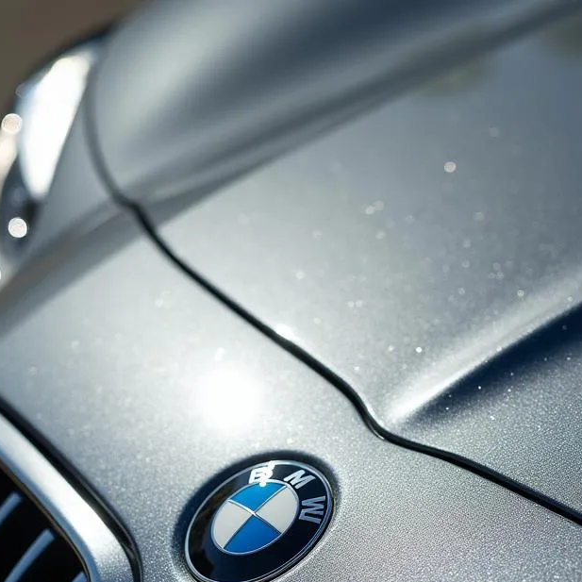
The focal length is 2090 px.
Depth estimate for the bmw roundel badge at <257, 523>, please. Answer in mm. Roughly is fine. Write numbers in words.
=> One thousand one hundred thirty-one millimetres
How long is the bmw roundel badge at <257, 523> please, in mm? Roughly is fine. Write numbers in words.
=> Eighty-seven millimetres
